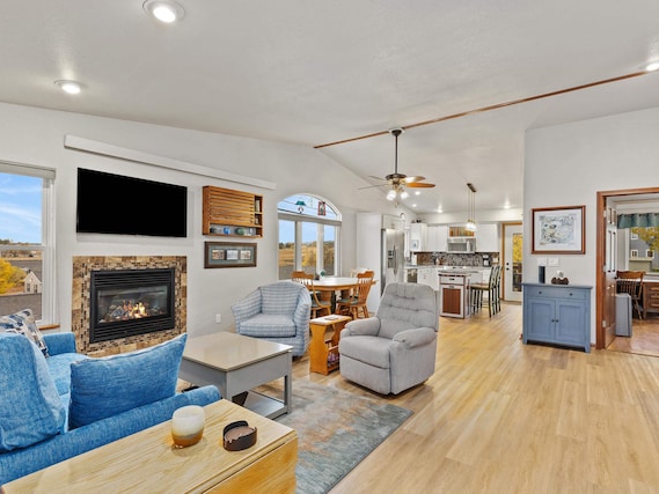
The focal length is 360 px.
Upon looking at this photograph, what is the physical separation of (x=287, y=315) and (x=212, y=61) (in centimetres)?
289

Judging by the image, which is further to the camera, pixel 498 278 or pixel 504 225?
pixel 504 225

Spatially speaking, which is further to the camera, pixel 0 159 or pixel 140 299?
pixel 140 299

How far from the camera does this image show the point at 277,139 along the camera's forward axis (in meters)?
5.56

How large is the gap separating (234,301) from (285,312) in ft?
3.42

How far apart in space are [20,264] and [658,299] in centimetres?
937

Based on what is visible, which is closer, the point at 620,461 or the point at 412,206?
the point at 620,461

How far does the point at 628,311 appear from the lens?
524 cm

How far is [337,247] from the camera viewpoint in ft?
24.7

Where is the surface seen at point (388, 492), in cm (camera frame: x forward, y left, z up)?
(198, -33, -135)

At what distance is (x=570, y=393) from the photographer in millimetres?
3223

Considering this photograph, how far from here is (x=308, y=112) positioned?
4.31m

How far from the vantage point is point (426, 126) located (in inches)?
194

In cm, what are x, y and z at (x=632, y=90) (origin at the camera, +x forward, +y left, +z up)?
(383, -329, 170)

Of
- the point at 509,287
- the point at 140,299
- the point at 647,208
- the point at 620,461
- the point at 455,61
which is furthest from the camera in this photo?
the point at 509,287

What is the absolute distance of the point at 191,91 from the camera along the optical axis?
134 inches

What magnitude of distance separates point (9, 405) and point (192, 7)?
2169 millimetres

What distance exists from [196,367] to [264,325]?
1515 millimetres

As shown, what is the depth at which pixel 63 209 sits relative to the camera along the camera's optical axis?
3.65 meters

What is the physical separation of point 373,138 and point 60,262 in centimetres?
423

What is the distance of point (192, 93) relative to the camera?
3.44 m

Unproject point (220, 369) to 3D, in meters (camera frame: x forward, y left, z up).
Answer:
(2.48, 0.73, -0.83)

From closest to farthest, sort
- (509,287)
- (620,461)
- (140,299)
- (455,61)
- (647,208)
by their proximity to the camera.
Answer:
(620,461) → (455,61) → (140,299) → (647,208) → (509,287)
